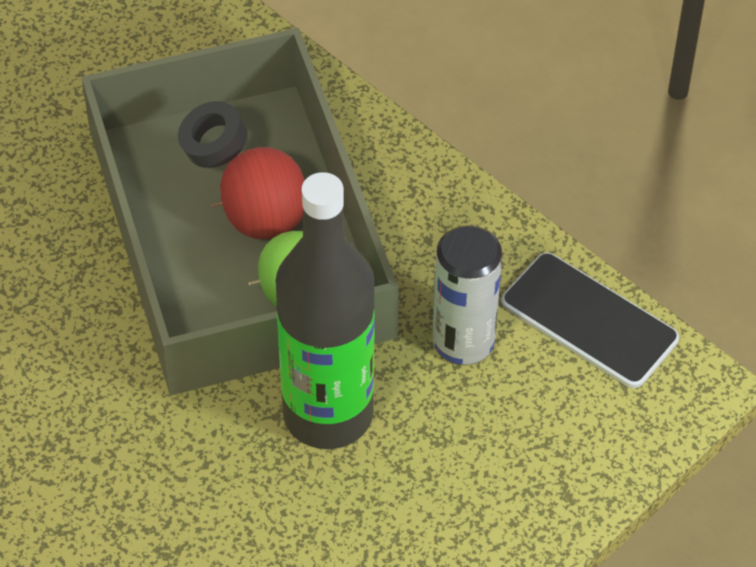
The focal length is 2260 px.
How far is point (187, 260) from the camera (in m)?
1.975
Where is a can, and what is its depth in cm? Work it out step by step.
Position in the image: (466, 294)
Edges: (435, 293), (497, 296)
Apparent size = √((497 − 435)² + (296 − 293)²) = 62 px
Actual size ≈ 5.1 cm
Distance = focal length × actual size ÷ apparent size = 2260 × 5.1 ÷ 62 = 185.9 cm
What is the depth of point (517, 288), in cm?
195.3
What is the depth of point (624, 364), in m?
1.908
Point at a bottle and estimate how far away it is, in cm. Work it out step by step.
Position in the image: (325, 325)
Edges: (277, 311), (373, 311)
Apparent size = 373 − 277 = 96 px
Actual size ≈ 7.4 cm
Distance = focal length × actual size ÷ apparent size = 2260 × 7.4 ÷ 96 = 174.2 cm
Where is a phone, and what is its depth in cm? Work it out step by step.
Position in the image: (590, 320)
Edges: (520, 275), (660, 363)
Apparent size = √((660 − 520)² + (363 − 275)²) = 165 px
Actual size ≈ 14.6 cm
Distance = focal length × actual size ÷ apparent size = 2260 × 14.6 ÷ 165 = 200.0 cm
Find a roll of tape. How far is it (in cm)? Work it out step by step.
Position in the image: (206, 122)
Edges: (185, 152), (240, 116)
Apparent size = √((240 − 185)² + (152 − 116)²) = 66 px
Actual size ≈ 5.7 cm
Distance = focal length × actual size ÷ apparent size = 2260 × 5.7 ÷ 66 = 195.2 cm
